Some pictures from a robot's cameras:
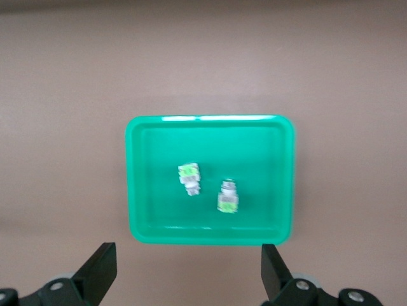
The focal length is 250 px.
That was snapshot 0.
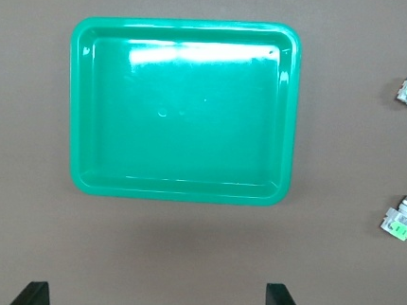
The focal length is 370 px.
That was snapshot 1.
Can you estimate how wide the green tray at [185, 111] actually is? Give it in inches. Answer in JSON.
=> {"value_in": 12.9}
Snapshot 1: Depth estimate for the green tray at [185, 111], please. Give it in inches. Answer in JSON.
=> {"value_in": 22.1}
